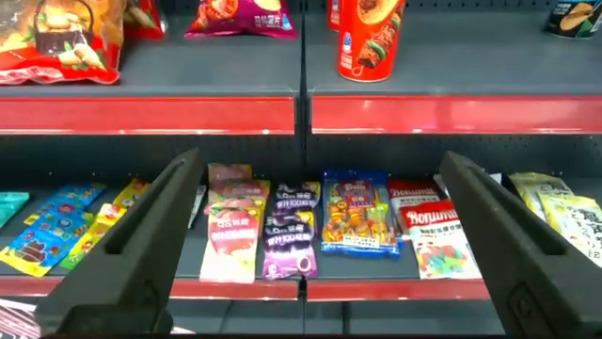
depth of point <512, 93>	31.7cm
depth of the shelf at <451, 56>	38.9cm
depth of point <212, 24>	44.6cm
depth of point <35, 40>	34.5cm
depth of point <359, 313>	93.7cm
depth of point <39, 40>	34.4cm
